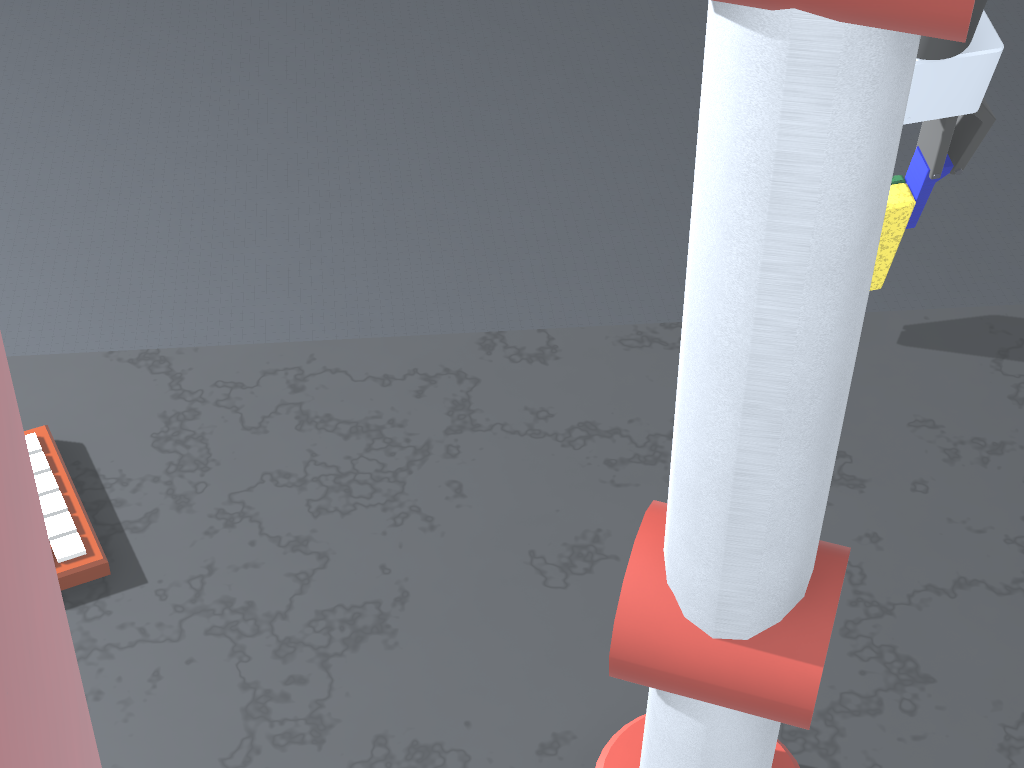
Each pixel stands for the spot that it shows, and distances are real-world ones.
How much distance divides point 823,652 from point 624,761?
0.561ft

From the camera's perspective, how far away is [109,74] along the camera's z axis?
2.916m

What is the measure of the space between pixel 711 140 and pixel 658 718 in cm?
32.0

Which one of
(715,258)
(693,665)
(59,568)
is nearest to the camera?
(715,258)

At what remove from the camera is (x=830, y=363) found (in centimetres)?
53.0

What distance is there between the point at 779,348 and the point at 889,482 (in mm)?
490

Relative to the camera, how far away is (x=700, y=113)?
489 millimetres

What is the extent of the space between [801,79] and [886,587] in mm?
531

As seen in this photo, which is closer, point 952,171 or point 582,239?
point 952,171

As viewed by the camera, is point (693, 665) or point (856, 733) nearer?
point (693, 665)

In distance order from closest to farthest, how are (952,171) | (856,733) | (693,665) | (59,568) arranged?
(693,665)
(856,733)
(59,568)
(952,171)

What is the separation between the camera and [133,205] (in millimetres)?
2590

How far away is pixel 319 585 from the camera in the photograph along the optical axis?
90.4cm

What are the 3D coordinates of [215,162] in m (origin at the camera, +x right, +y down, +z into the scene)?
(-0.502, -0.375, 2.695)

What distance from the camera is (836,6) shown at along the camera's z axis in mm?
416

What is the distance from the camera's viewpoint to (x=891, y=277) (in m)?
2.485

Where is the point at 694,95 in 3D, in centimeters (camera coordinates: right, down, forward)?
(33.3, -52.7, 290.7)

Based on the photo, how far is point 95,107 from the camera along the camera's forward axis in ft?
9.269

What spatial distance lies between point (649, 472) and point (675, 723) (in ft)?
0.988

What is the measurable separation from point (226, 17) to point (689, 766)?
2.625 meters

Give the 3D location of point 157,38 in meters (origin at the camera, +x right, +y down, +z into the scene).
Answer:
(-0.674, -0.657, 3.026)

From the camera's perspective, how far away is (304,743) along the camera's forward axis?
81.9 centimetres

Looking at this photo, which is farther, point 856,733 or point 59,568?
point 59,568
